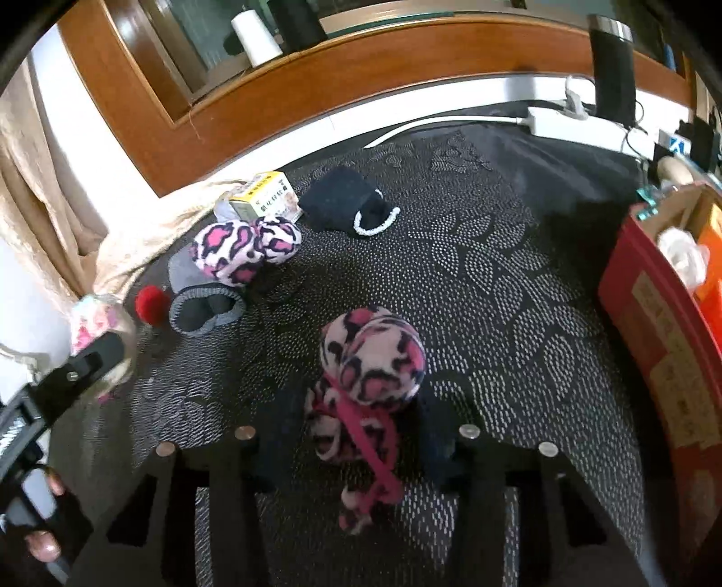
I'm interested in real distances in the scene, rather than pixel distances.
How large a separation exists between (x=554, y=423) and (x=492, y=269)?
9.5 cm

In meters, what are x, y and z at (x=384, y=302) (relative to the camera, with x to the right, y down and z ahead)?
(0.017, -0.003, 0.165)

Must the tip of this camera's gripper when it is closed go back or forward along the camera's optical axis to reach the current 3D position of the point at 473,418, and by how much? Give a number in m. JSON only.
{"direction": "back", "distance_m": 0.019}

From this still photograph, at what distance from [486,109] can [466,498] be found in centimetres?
47.6

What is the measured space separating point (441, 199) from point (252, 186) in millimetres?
166

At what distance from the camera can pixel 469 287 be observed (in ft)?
0.493

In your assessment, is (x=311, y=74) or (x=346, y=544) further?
(x=311, y=74)

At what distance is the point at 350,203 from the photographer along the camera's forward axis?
19.5 centimetres

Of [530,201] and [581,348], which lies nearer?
[581,348]

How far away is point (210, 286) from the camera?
17.2 centimetres

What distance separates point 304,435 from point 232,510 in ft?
0.283

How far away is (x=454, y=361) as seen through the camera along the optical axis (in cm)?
12.9

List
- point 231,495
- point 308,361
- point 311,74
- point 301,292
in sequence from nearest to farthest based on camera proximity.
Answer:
1. point 231,495
2. point 308,361
3. point 301,292
4. point 311,74

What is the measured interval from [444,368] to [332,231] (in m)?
0.148

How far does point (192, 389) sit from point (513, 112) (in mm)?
517

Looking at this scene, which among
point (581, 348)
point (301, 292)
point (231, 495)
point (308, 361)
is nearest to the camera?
point (231, 495)

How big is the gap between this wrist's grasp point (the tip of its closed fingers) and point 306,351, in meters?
0.047

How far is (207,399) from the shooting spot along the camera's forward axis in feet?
0.550

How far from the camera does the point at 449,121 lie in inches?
11.85

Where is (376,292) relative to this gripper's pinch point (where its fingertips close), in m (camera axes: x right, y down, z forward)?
(0.012, -0.046, 0.043)

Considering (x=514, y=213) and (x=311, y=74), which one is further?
(x=311, y=74)

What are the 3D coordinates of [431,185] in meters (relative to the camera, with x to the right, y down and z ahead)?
(0.067, -0.108, 0.221)

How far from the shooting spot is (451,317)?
0.143 metres

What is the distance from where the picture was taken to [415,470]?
10.5 cm

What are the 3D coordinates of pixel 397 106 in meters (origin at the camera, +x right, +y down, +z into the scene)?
(0.065, -0.311, 0.342)

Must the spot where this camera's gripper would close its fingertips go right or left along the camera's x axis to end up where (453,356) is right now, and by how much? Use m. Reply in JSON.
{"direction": "right", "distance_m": 0.048}

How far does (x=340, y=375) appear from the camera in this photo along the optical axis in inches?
3.91
